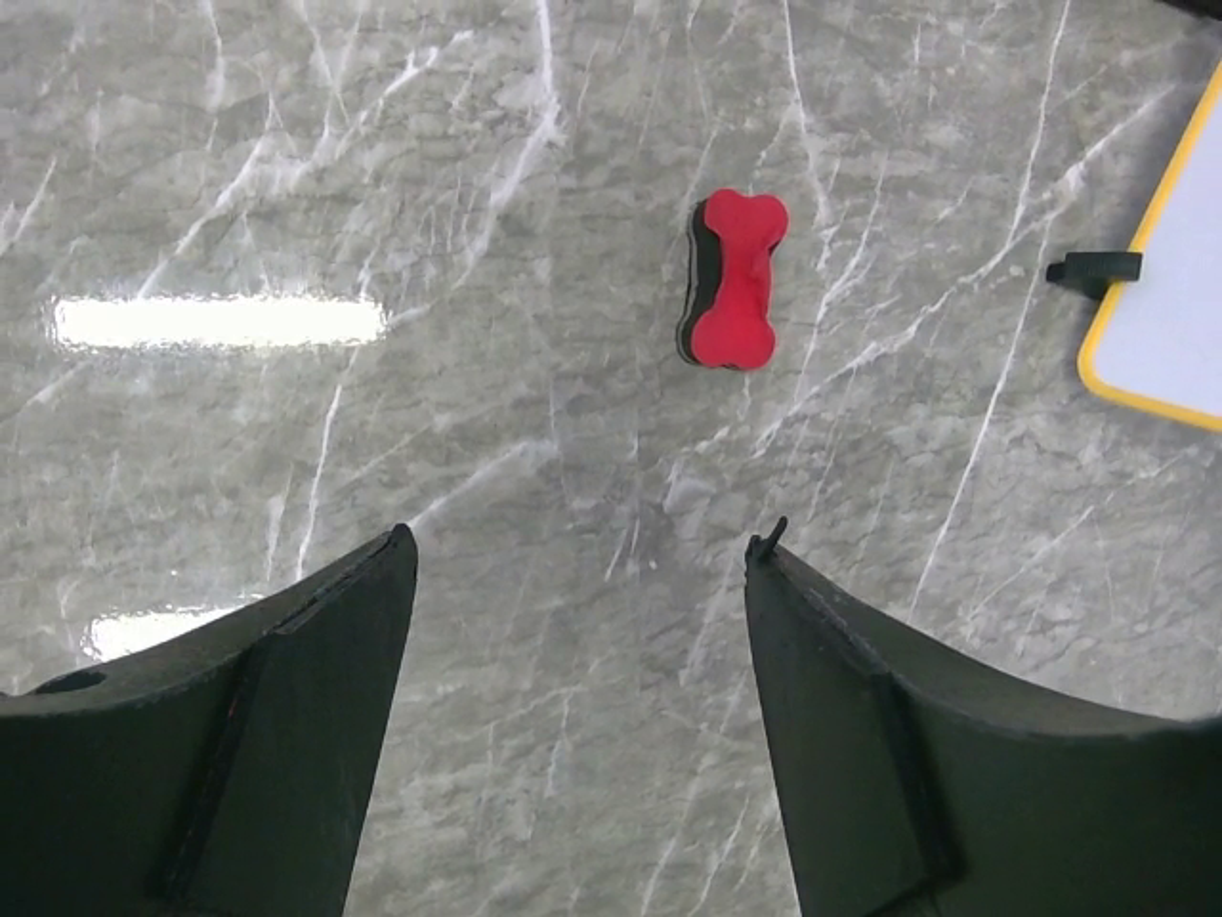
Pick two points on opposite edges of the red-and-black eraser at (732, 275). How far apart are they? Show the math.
Actual span ~ 7.0 cm
Edges: (722, 366), (741, 195)
Apparent span = sqrt((741 - 722)**2 + (366 - 195)**2) = 172 px
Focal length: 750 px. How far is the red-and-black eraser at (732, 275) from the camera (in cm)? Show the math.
Depth = focal length * actual span / apparent span = 750 * 7.0 / 172 = 30.5 cm
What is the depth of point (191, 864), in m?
0.073
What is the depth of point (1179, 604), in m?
0.419
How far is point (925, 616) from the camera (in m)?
0.376
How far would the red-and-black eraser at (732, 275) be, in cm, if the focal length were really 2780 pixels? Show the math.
Depth = focal length * actual span / apparent span = 2780 * 7.0 / 172 = 113.1 cm
